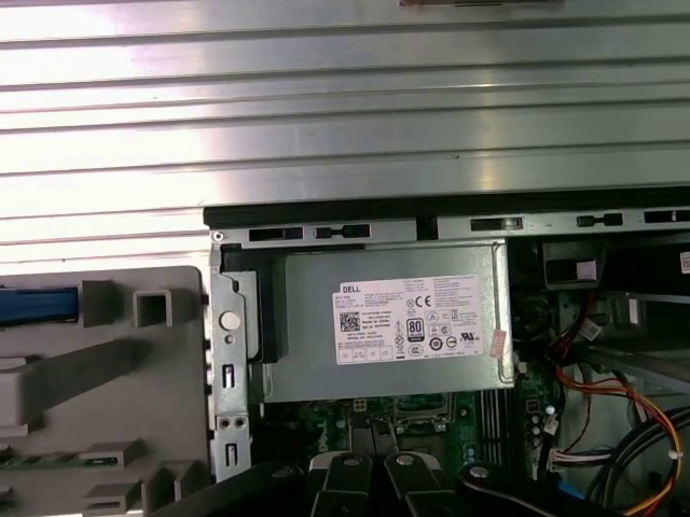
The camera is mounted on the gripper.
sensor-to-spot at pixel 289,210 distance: 21.2 centimetres
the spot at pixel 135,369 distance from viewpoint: 36.8 centimetres
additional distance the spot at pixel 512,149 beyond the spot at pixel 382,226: 17.4 centimetres
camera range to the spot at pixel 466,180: 38.6 centimetres
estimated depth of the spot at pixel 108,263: 37.6 centimetres
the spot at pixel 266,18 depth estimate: 38.4 centimetres
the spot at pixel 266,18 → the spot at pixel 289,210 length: 26.5 centimetres
